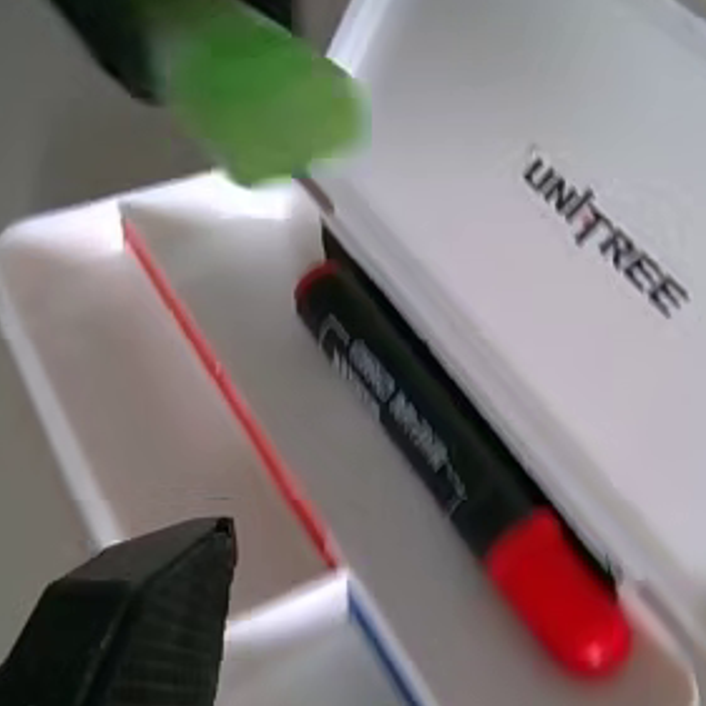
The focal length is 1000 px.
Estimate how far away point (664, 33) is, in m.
0.208
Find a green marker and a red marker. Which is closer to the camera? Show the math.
Green marker: pixel (265, 101), depth ≈ 18.5 cm
Red marker: pixel (511, 528), depth ≈ 21.4 cm
Compare the depths: 18.5 < 21.4
Closer: green marker
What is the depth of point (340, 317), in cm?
25.3
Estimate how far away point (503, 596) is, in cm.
21.6
